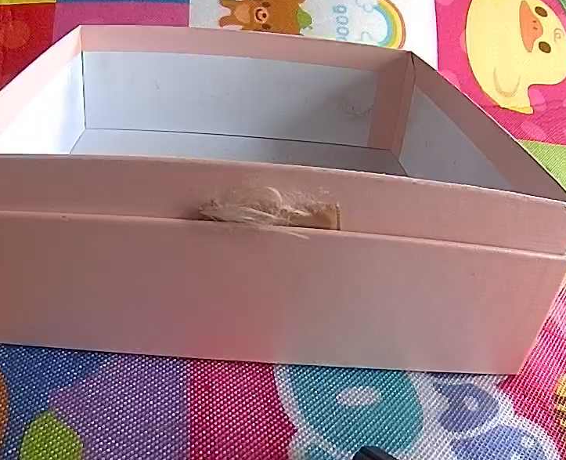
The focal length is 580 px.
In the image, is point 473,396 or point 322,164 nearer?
point 473,396

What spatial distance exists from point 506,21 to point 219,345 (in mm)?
441

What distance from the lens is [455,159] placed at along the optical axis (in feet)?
0.872

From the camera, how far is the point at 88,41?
31.1 centimetres

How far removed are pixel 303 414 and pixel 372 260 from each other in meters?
0.051

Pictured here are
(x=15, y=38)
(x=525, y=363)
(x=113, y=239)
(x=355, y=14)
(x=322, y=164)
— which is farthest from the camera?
(x=355, y=14)

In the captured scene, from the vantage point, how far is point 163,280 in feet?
0.537

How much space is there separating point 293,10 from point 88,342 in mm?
344

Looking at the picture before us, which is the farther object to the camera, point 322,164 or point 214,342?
point 322,164

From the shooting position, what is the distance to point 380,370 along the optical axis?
0.193m

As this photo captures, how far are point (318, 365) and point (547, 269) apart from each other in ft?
0.268

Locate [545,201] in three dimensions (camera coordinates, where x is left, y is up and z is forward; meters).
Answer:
(-0.080, 0.011, 0.165)

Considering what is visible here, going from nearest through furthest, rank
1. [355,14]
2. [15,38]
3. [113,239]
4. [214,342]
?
[113,239]
[214,342]
[15,38]
[355,14]

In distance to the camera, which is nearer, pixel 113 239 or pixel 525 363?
pixel 113 239

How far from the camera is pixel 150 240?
157 mm

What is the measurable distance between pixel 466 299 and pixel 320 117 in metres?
0.196

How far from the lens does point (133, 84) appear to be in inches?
12.87

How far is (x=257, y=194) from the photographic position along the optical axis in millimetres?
154

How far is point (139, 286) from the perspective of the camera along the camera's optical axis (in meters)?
0.164

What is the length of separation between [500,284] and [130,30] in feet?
0.795

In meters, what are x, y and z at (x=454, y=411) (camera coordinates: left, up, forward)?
(-0.058, -0.057, 0.181)

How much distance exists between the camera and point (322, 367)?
0.191 metres

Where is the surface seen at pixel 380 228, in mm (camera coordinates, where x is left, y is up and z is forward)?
(-27, 1, 163)
